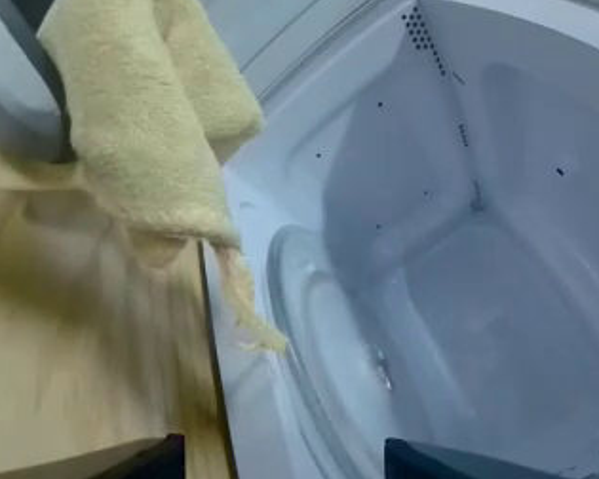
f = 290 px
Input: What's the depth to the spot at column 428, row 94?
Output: The spot at column 428, row 94 sits about 21.6 centimetres away.
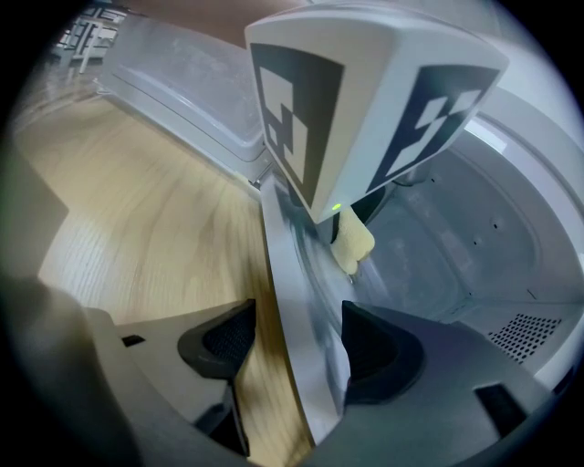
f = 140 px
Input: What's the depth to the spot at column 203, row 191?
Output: The spot at column 203, row 191 sits about 13.8 centimetres away.
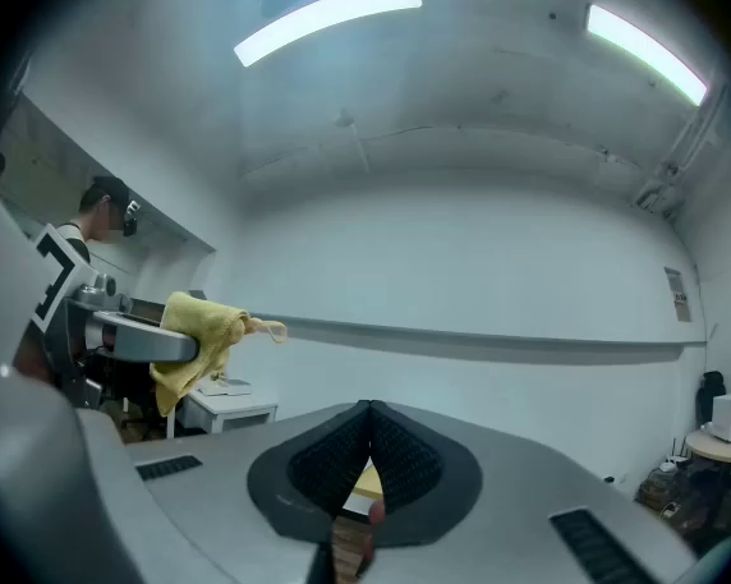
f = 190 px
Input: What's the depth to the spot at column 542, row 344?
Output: The spot at column 542, row 344 sits about 100.9 centimetres away.
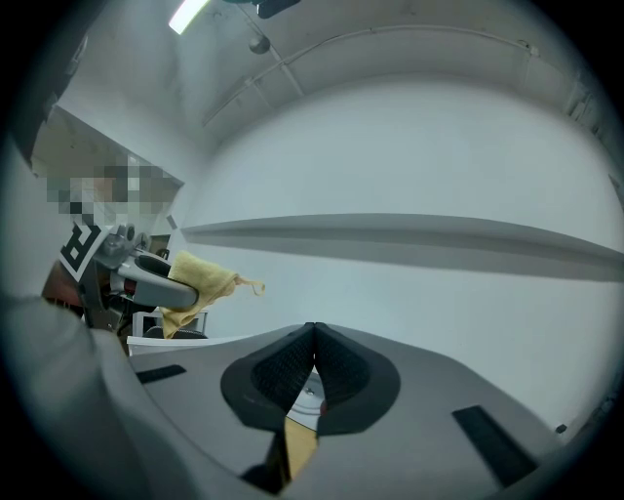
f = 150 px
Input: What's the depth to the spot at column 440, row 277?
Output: The spot at column 440, row 277 sits about 47.5 centimetres away.
